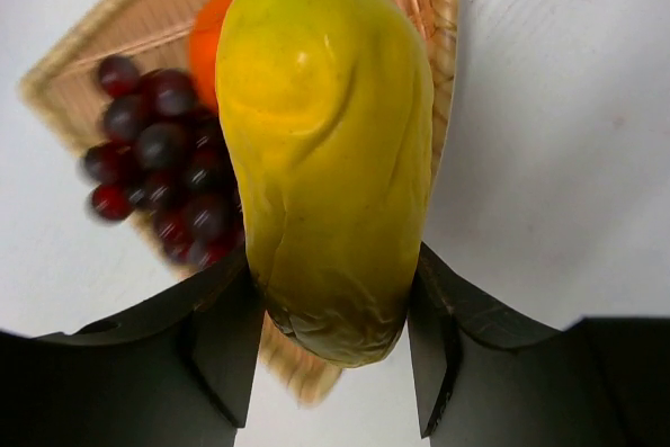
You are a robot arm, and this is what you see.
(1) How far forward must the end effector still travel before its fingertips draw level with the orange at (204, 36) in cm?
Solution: 7.8 cm
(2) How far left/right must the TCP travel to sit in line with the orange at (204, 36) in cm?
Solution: left 5.4 cm
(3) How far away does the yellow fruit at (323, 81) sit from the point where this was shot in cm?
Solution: 7.7 cm
